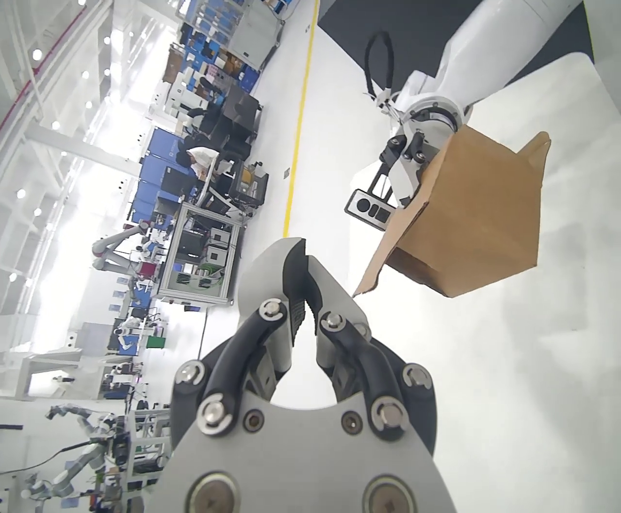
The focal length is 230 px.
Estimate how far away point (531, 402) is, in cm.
32.9
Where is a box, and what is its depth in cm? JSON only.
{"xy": [468, 230], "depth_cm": 14.9}
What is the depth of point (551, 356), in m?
0.325
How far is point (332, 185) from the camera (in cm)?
200.3
